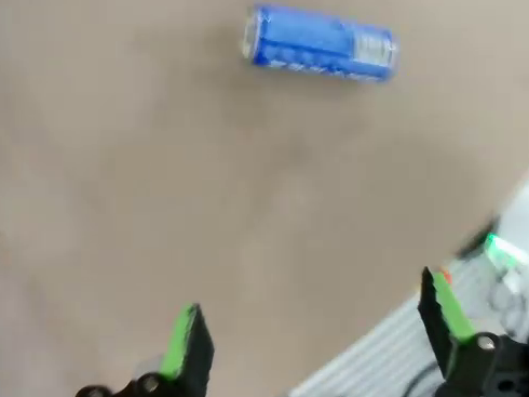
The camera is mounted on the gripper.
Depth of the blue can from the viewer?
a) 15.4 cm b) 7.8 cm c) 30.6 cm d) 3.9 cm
c)
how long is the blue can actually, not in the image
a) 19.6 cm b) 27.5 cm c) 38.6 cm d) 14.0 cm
d)
